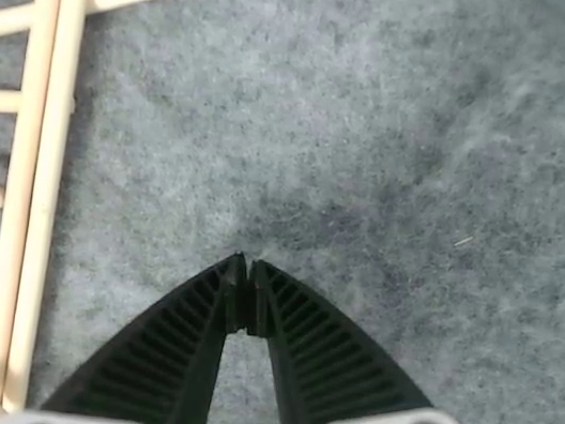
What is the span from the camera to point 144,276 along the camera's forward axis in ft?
0.431

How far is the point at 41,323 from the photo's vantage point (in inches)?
5.20

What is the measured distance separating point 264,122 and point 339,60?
0.026 metres

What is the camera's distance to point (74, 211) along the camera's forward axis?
129 mm

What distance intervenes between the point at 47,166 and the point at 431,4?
105 mm

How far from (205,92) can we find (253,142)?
1.8cm

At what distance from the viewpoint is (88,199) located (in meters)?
0.128

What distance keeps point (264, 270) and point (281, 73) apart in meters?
0.052

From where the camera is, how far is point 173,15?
0.124m

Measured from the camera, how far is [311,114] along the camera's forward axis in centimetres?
12.8

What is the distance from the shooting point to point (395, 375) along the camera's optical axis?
0.285ft

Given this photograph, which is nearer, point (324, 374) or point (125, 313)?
point (324, 374)

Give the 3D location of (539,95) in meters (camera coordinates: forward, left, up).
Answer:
(0.127, -0.068, 0.031)

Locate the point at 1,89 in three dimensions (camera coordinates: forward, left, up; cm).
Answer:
(12.5, 7.3, 3.2)

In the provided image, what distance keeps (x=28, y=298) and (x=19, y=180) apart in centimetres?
3.0

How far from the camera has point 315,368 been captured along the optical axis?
9.0 cm

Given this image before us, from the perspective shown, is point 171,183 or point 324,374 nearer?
point 324,374

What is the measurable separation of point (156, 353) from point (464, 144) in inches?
3.65

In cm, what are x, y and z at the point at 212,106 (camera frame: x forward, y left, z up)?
(12.7, 1.9, 2.8)

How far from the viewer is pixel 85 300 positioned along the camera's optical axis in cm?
13.2
